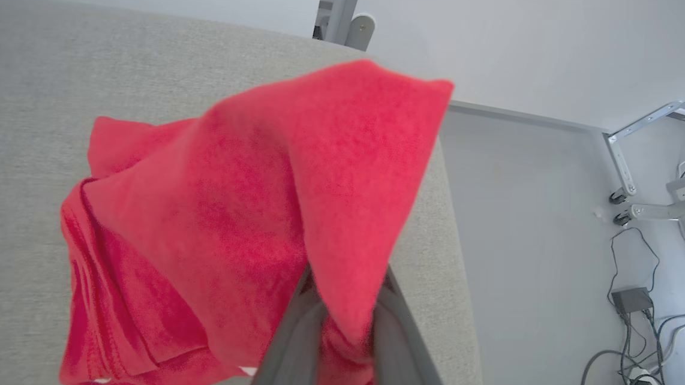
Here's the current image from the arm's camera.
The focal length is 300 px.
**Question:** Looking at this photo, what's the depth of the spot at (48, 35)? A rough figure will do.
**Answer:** 25 cm

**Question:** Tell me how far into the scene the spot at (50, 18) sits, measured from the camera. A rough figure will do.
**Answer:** 26 cm

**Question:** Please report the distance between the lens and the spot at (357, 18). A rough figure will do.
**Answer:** 53 cm

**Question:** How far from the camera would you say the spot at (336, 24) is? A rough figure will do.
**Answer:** 53 cm

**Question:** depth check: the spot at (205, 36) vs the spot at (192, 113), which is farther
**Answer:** the spot at (205, 36)

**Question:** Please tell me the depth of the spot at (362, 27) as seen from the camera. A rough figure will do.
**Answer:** 54 cm

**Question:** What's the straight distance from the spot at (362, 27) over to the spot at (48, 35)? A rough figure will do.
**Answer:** 45 cm

